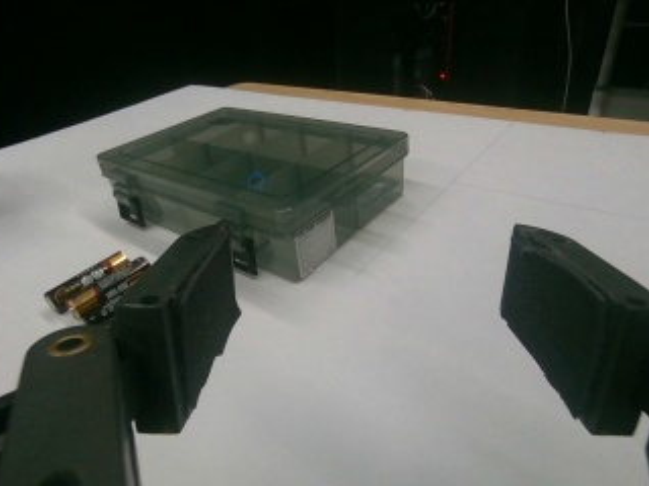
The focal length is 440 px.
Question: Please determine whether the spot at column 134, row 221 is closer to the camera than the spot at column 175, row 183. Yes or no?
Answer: no

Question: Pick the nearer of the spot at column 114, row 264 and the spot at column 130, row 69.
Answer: the spot at column 114, row 264

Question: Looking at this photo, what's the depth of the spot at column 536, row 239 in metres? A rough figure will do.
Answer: about 0.09 m

